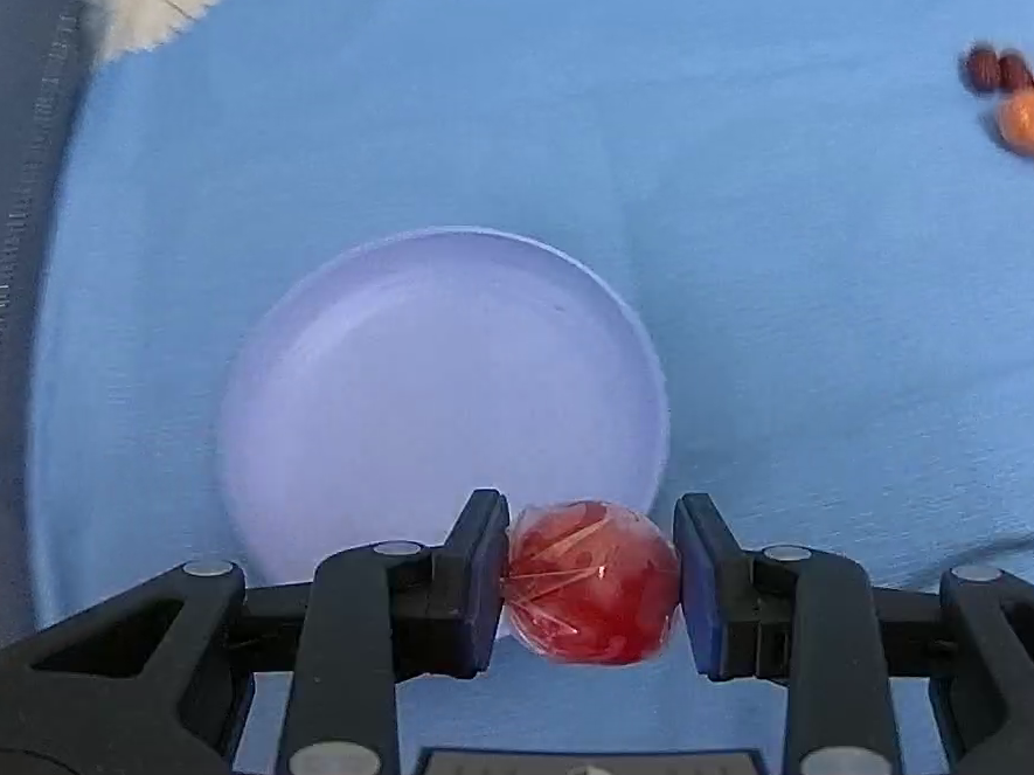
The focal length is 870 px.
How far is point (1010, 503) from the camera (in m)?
0.373
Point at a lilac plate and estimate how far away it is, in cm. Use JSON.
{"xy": [443, 361], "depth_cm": 41.7}
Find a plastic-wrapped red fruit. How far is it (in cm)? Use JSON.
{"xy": [592, 579], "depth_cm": 13.2}
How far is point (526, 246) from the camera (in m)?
0.428
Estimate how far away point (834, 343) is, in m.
0.423
